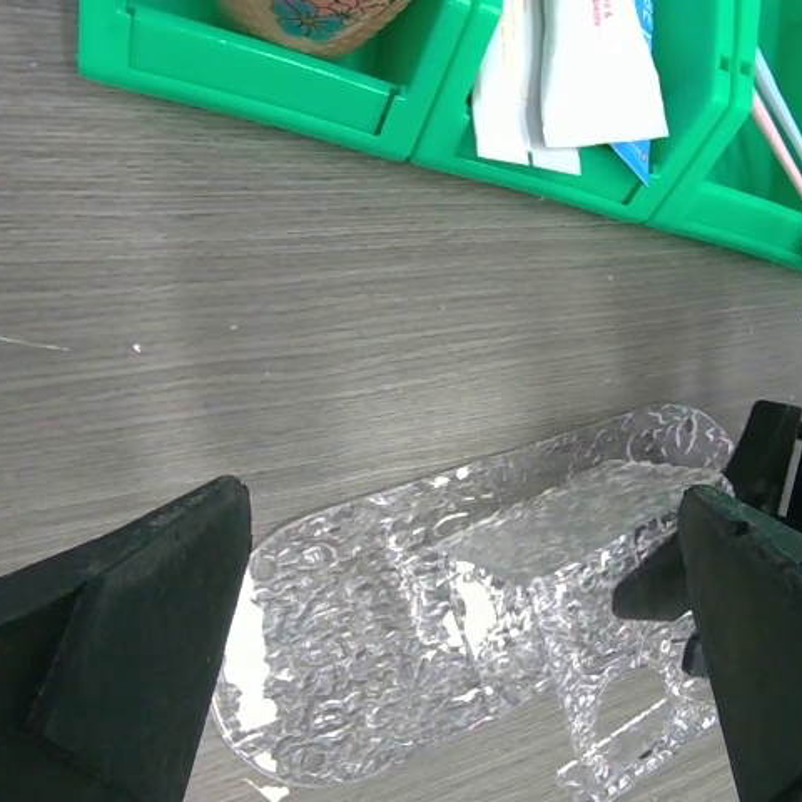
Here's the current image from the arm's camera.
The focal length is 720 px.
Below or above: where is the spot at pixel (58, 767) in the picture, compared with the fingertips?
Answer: below
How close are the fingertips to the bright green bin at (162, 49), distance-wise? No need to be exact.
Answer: 19 centimeters
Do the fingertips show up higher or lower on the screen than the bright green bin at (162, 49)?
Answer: lower
